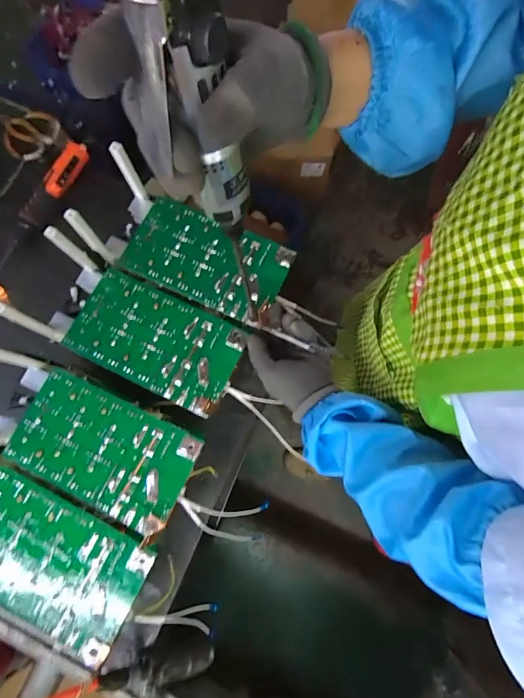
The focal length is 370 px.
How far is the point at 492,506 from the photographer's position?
289 millimetres

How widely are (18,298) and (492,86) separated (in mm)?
753

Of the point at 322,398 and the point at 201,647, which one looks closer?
the point at 322,398

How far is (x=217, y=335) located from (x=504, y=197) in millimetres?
356

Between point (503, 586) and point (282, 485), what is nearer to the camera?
point (503, 586)

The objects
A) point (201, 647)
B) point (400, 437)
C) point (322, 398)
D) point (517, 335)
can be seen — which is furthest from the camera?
point (201, 647)

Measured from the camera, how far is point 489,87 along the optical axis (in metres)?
0.271

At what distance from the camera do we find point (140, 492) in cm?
44.4

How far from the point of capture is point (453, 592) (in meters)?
0.283

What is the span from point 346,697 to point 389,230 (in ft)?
5.544

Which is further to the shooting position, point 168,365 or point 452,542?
point 168,365

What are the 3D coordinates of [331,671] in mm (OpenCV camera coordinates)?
(237, 1102, 1250)

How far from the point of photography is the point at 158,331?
1.620ft

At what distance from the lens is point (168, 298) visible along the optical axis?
1.655ft

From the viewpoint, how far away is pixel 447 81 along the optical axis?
9.89 inches

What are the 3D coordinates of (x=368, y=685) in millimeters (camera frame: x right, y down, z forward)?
(358, 1136, 1235)

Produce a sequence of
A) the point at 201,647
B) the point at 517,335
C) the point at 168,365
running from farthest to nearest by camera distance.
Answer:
the point at 201,647 → the point at 168,365 → the point at 517,335

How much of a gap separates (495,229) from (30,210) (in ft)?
2.338

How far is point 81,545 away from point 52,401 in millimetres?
180

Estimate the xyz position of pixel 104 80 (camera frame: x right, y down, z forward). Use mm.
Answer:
(-73, -125, 170)

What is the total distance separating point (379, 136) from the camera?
286mm

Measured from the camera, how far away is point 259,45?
0.194 meters

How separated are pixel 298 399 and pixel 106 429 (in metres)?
0.247
